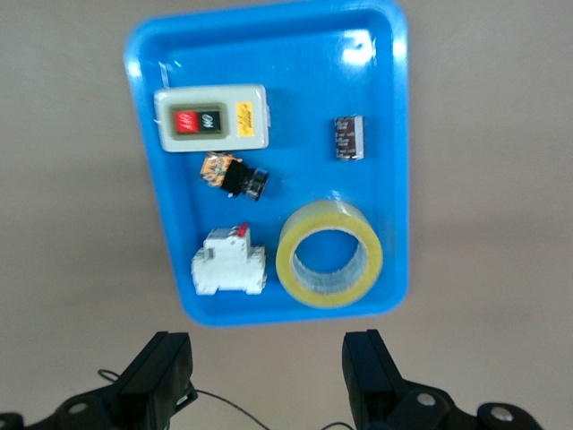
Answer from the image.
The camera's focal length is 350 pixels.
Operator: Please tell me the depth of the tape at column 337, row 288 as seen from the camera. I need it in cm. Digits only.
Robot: 38.9
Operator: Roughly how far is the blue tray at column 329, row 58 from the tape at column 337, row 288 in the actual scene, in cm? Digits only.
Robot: 24.4
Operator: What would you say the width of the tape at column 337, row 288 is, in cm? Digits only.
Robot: 11.1
